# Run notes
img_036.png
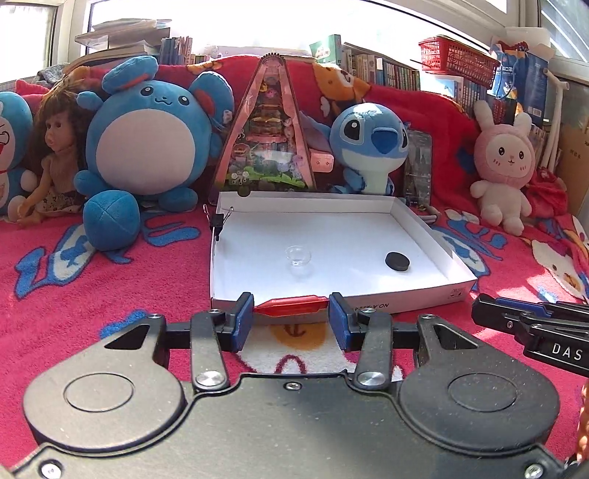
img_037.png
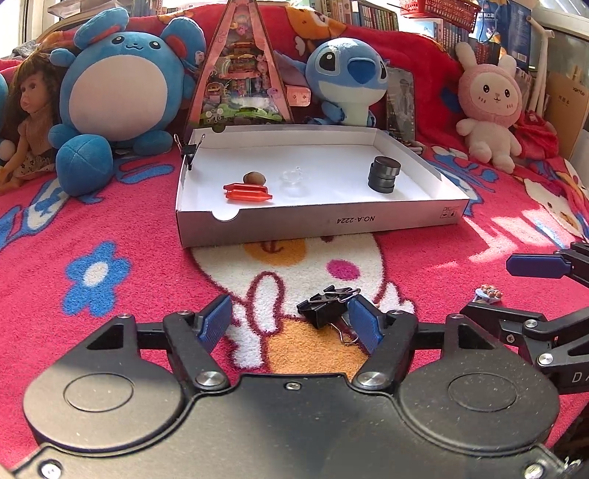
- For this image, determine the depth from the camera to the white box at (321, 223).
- About 228 mm.
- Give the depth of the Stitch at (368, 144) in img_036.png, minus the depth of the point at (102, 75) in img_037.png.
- 156 mm.
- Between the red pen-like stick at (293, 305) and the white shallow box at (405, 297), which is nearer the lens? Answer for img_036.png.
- The red pen-like stick.
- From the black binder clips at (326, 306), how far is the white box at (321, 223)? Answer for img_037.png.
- About 83 mm.
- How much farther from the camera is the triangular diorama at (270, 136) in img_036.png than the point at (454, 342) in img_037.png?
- 337 mm.
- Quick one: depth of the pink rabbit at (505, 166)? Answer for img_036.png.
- About 467 mm.
